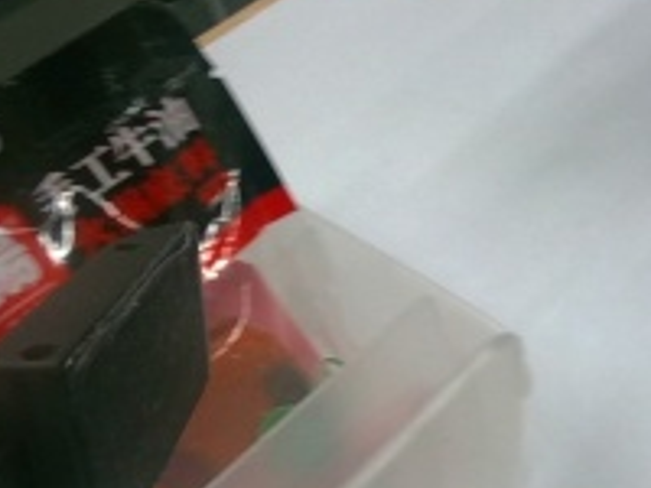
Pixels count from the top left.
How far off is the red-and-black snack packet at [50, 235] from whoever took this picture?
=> The red-and-black snack packet at [50, 235] sits about 18.4 cm away.
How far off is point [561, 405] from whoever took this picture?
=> Point [561, 405] sits about 22.6 cm away.
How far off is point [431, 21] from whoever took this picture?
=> Point [431, 21] sits about 45.0 cm away.
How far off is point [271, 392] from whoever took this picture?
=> Point [271, 392] sits about 19.9 cm away.
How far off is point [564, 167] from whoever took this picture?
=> Point [564, 167] sits about 31.2 cm away.
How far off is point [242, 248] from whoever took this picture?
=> Point [242, 248] sits about 20.4 cm away.
